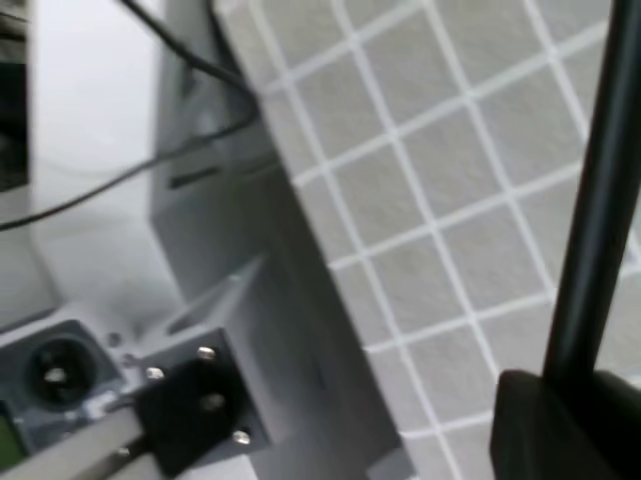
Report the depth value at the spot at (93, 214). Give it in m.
Looks like 0.379 metres.
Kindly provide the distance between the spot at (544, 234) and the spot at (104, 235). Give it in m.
Close to 0.271 metres.
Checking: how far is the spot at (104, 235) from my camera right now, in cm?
38.5 centimetres from the camera.
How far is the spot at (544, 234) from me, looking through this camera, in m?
0.217 metres, roughly.
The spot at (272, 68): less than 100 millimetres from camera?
No.
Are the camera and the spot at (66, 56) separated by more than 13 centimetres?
Yes.
